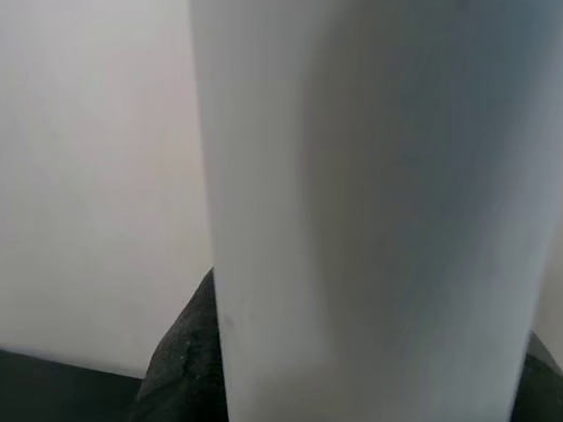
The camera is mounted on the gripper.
Input: Compute the norm of the vector from the table leg @ <382, 191> to the spot at <220, 366>.
Output: Best guess: 3.5 centimetres.
Input: Tell me if the table leg @ <382, 191> is beyond 9 centimetres from the camera. Reply YES or NO.
Output: NO.
Input: Report the depth value at the spot at <343, 93>.
Output: Depth: 5.4 centimetres.
